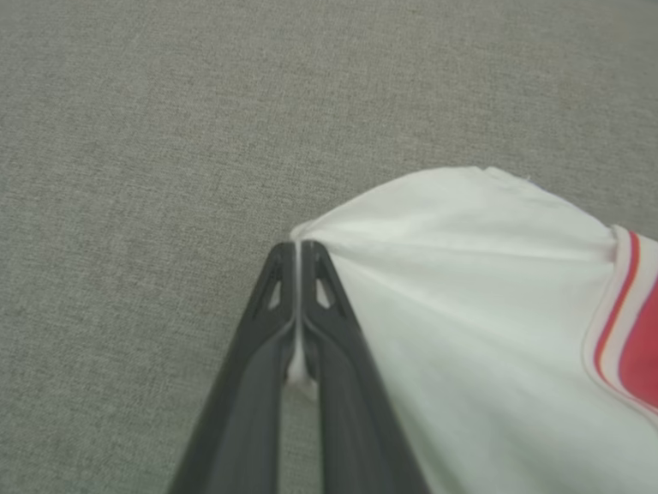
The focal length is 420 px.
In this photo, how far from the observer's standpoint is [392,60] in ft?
0.729

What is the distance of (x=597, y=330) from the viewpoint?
0.149 m

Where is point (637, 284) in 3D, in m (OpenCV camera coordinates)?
(0.108, 0.013, 0.158)

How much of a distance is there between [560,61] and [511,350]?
180mm

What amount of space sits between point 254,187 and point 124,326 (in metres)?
0.076

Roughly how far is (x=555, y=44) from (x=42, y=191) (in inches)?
11.05

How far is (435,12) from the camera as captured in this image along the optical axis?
0.248 m

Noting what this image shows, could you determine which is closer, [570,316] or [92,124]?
[570,316]

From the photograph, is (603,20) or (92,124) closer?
(92,124)

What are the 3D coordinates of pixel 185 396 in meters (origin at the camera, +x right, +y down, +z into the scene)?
(-0.049, 0.052, 0.141)

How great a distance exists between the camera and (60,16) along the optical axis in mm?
228

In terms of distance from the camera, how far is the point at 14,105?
0.193 meters

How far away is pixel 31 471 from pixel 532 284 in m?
0.179

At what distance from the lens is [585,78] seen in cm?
23.0

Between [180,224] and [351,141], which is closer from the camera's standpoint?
[180,224]

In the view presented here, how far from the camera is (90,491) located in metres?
0.127

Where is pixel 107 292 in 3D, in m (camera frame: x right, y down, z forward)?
(-0.085, 0.017, 0.153)

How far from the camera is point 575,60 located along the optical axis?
237mm

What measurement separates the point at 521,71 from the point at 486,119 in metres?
0.046

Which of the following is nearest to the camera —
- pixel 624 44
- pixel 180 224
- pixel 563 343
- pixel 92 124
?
pixel 563 343

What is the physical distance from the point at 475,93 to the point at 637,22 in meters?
0.141

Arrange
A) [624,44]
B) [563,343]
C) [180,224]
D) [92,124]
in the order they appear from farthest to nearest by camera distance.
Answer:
[624,44] > [92,124] > [180,224] > [563,343]

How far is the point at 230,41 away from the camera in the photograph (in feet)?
0.727
